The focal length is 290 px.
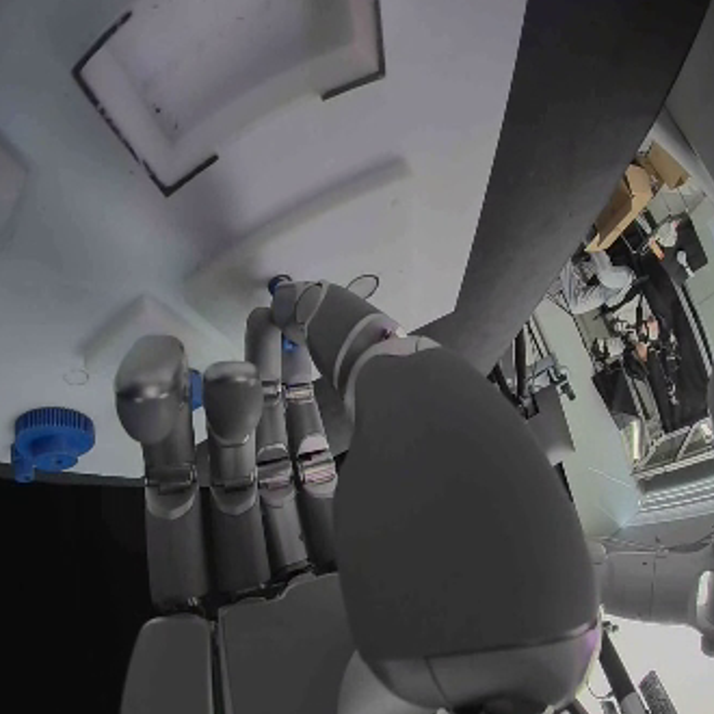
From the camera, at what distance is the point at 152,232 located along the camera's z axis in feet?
0.308

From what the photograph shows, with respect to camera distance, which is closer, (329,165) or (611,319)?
(329,165)

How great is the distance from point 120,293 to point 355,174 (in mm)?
109

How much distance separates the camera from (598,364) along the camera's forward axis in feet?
8.577

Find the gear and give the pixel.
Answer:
[50,444]

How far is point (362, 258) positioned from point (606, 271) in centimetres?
265.1

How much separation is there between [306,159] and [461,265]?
5.51 inches

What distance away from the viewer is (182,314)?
0.434 feet

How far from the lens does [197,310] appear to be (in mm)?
134

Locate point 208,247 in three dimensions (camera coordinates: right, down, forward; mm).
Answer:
(-62, -38, 112)

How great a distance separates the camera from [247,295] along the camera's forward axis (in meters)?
0.139

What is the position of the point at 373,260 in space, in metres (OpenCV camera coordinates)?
(0.008, -0.042, 0.155)

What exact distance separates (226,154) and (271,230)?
0.034 metres

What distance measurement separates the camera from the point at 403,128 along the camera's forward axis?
0.104m

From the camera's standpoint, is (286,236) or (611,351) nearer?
(286,236)

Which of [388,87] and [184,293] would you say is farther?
[184,293]

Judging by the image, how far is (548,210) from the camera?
190 mm

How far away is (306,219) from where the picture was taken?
0.384ft
